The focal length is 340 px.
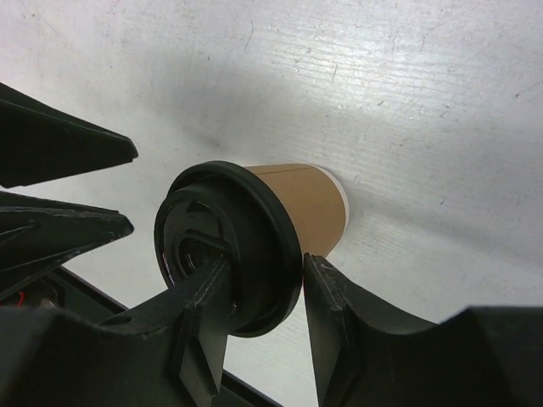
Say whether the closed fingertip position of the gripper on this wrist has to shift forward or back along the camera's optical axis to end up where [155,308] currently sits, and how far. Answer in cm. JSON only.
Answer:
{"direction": "back", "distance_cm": 6.8}

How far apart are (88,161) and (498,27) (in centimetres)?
22.7

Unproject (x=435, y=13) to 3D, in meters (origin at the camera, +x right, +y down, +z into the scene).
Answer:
(0.092, -0.105, 0.183)

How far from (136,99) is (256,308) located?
0.235 metres

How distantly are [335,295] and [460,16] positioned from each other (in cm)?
17.5

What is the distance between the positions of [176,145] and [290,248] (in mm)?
185

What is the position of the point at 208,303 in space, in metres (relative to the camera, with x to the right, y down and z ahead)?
(-0.016, 0.027, 0.088)

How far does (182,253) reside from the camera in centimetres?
15.3

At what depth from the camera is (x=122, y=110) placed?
0.302m

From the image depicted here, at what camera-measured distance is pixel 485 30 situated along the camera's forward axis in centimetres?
17.5

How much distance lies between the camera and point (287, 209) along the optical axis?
0.489ft

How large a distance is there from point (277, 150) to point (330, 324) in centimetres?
17.2

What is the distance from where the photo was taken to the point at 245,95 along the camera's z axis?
0.245 m

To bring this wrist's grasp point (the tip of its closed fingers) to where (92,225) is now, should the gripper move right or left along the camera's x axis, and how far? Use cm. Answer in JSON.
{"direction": "left", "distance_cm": 7.1}

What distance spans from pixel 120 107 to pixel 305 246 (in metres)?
0.236

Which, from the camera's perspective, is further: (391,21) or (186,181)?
(391,21)

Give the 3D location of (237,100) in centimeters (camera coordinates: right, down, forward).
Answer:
(-2.4, -7.6, 24.9)

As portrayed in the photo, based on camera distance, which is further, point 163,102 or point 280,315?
point 163,102

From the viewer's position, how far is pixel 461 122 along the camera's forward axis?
0.622 feet

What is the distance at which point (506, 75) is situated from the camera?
0.577 ft

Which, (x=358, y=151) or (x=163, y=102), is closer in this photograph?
(x=358, y=151)

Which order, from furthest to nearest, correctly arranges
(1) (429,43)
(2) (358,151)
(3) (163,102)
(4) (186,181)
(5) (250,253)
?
1. (3) (163,102)
2. (2) (358,151)
3. (1) (429,43)
4. (4) (186,181)
5. (5) (250,253)

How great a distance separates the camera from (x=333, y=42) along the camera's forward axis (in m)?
0.210

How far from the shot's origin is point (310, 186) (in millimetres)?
190

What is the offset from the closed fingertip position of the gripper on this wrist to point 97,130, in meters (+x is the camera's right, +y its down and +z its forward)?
(-0.084, -0.055, 0.017)

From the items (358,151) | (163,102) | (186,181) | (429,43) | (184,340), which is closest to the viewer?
(184,340)

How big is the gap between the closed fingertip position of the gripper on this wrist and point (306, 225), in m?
0.026
